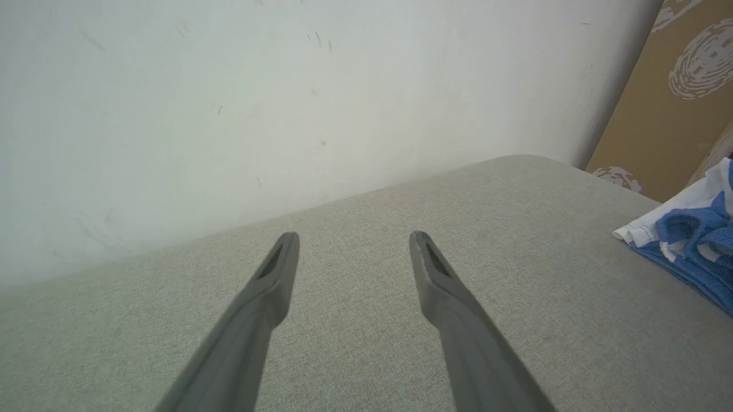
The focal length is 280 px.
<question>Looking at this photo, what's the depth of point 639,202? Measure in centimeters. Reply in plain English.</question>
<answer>The distance between the lens and point 639,202 is 38.9 cm.</answer>
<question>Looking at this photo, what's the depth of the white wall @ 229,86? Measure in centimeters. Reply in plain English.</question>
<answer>The distance between the lens and the white wall @ 229,86 is 39.8 cm.</answer>
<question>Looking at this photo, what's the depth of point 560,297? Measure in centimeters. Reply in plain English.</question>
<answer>The distance between the lens and point 560,297 is 25.3 cm.</answer>
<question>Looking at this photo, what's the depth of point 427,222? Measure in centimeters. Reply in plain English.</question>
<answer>The distance between the lens and point 427,222 is 35.9 cm.</answer>
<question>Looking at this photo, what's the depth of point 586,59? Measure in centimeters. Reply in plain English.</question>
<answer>The distance between the lens and point 586,59 is 70.6 cm.</answer>
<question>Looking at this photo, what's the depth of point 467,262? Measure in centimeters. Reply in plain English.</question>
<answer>The distance between the lens and point 467,262 is 29.4 cm.</answer>
